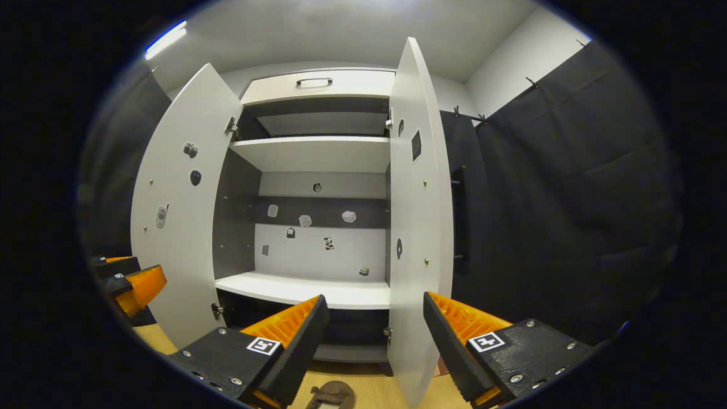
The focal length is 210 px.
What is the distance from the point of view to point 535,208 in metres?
0.681

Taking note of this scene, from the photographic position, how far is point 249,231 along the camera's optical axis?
0.660m

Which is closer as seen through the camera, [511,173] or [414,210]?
[414,210]

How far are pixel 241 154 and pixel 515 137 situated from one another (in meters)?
1.279

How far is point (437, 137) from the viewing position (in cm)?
19.2

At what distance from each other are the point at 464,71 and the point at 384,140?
2054mm

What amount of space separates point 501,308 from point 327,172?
1.117 meters

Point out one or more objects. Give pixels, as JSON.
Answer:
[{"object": "brown shoe", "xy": [329, 401]}]

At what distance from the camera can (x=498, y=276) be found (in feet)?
2.530

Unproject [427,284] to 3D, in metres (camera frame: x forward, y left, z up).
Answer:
(0.189, -0.066, -0.096)

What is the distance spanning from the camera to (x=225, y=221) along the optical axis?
1.660 feet

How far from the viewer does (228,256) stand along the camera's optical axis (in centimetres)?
50.4

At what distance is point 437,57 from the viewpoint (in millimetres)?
1398

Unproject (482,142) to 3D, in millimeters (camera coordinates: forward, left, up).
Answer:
(981, -700, 420)

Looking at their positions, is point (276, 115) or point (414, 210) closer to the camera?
point (414, 210)

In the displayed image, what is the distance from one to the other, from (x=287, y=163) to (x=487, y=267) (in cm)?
102.8

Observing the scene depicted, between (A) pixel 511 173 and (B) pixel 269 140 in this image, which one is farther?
(A) pixel 511 173

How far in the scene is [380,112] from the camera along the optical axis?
24.75 inches
